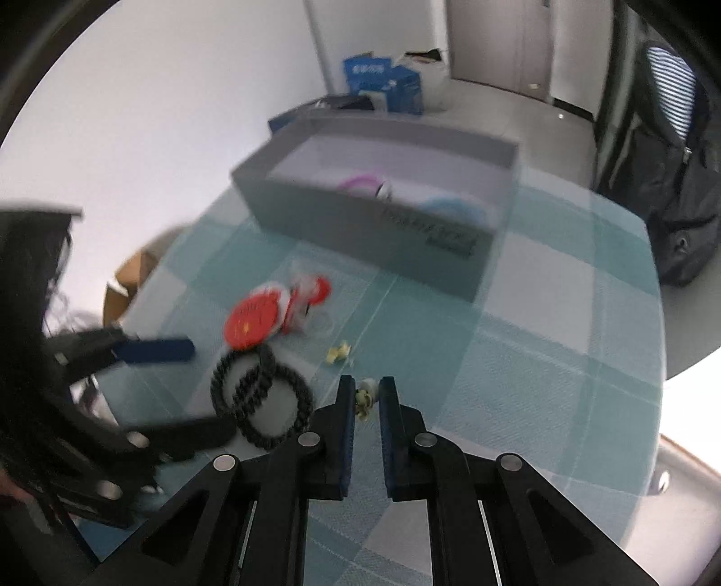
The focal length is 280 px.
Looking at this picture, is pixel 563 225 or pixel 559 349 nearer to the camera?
pixel 559 349

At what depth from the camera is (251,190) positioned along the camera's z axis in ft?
0.56

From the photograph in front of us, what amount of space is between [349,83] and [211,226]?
126.6 cm

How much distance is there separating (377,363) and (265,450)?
3.20 inches

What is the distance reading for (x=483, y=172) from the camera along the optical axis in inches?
6.73

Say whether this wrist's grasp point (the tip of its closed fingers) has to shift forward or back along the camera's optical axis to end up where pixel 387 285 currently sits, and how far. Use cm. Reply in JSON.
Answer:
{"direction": "forward", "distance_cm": 4.5}

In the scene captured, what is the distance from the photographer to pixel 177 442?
0.08 metres

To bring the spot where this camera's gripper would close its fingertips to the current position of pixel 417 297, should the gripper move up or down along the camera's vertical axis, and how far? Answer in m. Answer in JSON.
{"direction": "up", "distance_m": 0.046}

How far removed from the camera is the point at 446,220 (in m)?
0.11

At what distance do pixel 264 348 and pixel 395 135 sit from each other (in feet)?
0.59

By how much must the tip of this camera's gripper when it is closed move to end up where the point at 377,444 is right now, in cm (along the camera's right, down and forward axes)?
(0.4, 3.0, 0.0)

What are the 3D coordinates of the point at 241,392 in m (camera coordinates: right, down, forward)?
(-0.075, 0.048, 0.148)

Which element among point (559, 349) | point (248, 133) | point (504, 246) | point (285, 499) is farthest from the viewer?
point (248, 133)

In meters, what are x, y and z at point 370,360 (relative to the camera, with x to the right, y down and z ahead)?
(0.001, 0.027, 0.152)

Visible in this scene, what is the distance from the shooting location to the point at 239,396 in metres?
0.15

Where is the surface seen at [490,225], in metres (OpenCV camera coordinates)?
(0.052, -0.037, 0.106)

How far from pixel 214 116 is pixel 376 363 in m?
1.01

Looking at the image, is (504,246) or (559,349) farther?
(504,246)

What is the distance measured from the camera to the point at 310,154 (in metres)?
0.23

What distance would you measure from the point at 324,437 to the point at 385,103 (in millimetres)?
1373

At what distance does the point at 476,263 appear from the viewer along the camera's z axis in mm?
126

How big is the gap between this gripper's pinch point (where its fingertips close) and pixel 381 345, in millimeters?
32

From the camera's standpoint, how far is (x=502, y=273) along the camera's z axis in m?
0.17

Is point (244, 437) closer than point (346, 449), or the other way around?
point (346, 449)

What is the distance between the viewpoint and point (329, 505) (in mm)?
116

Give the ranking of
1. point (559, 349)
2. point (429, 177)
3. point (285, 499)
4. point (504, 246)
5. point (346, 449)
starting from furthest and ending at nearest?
point (429, 177), point (504, 246), point (559, 349), point (346, 449), point (285, 499)

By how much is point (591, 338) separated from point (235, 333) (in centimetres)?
22.3
